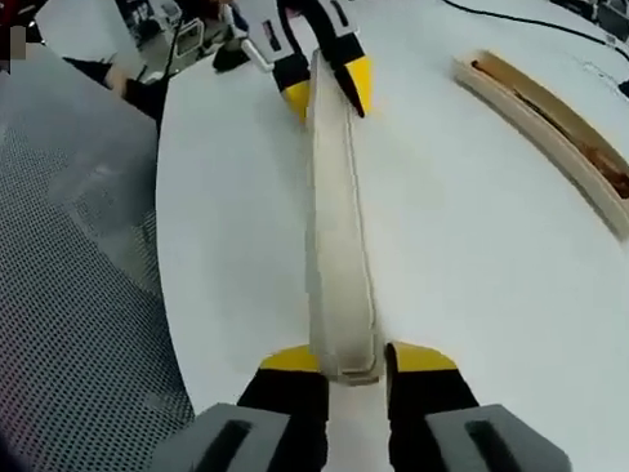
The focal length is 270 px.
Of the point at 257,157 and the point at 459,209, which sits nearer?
the point at 459,209

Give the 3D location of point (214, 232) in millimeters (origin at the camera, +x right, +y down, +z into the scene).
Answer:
(-73, -2, 189)

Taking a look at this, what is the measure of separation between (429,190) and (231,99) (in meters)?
0.253

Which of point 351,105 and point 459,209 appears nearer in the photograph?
point 459,209

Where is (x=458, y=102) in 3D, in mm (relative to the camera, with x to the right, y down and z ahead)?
(123, -117, 194)

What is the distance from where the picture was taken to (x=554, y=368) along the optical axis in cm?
8.8

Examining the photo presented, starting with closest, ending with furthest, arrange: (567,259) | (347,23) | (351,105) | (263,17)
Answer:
(567,259)
(263,17)
(347,23)
(351,105)

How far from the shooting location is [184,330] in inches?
6.18

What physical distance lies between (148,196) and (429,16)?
0.502m

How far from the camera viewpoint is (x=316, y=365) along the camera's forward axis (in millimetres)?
89

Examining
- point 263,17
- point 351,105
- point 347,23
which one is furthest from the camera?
point 351,105

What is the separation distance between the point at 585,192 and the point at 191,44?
311.0 centimetres

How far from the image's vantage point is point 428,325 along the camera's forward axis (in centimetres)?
12.3

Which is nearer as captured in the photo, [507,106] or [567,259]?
[567,259]

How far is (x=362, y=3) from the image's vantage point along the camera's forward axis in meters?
0.413

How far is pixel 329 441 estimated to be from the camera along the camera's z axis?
10.7cm

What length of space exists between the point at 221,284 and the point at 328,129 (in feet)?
0.383

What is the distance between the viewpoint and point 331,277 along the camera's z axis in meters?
0.118

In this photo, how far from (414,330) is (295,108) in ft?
0.539

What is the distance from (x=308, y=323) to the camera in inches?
5.55

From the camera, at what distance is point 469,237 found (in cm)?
13.8

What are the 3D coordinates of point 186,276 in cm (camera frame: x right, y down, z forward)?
(-9.1, 2.9, 17.7)

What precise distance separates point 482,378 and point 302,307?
10.3cm
